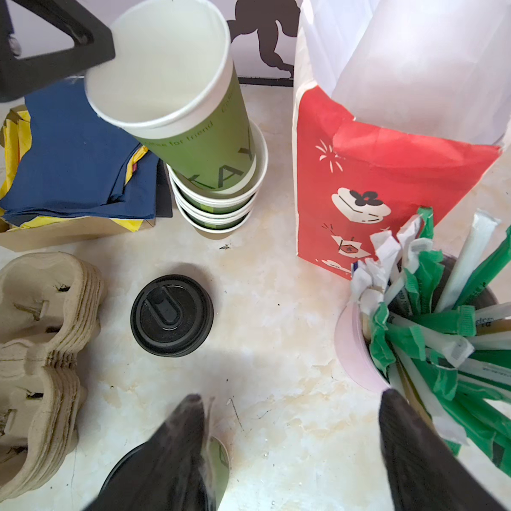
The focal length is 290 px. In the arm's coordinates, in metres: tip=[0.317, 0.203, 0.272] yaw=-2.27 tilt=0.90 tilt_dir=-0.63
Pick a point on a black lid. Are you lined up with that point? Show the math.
Black lid: pixel (172, 309)
Going straight down, the gripper lands at: (306, 389)
Gap right in the picture: about -0.149 m
Gap up in the picture: about 0.078 m
Picture right, in the arm's axes = (cos(yaw), sin(yaw)) = (cos(-2.27), sin(-2.27)) = (-0.644, -0.765)
Picture up, in the arm's axes = (-sin(yaw), cos(yaw)) = (0.765, -0.644)
Move = gap right * picture right + gap up * picture up = -0.149 * (-0.644, -0.765) + 0.078 * (0.765, -0.644) = (0.156, 0.064) m
Target = tip + move = (0.317, 0.203) + (0.156, 0.064) = (0.473, 0.267) m
Length of the move = sqrt(0.156^2 + 0.064^2) = 0.169 m
Lined up (within 0.02 m)? 0.169 >= 0.02, so no
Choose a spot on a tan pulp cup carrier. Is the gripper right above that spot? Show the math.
Tan pulp cup carrier: pixel (5, 435)
Going straight down, the gripper lands at: (306, 389)
Gap right in the picture: about -0.309 m
Gap up in the picture: about -0.039 m
Picture right, in the arm's axes = (cos(yaw), sin(yaw)) = (cos(-2.27), sin(-2.27)) = (-0.644, -0.765)
Picture up, in the arm's axes = (-sin(yaw), cos(yaw)) = (0.765, -0.644)
Move = gap right * picture right + gap up * picture up = -0.309 * (-0.644, -0.765) + (-0.039) * (0.765, -0.644) = (0.169, 0.262) m
Target = tip + move = (0.317, 0.203) + (0.169, 0.262) = (0.486, 0.465) m
Length of the move = sqrt(0.169^2 + 0.262^2) = 0.312 m
Lined up (within 0.02 m)? 0.312 >= 0.02, so no
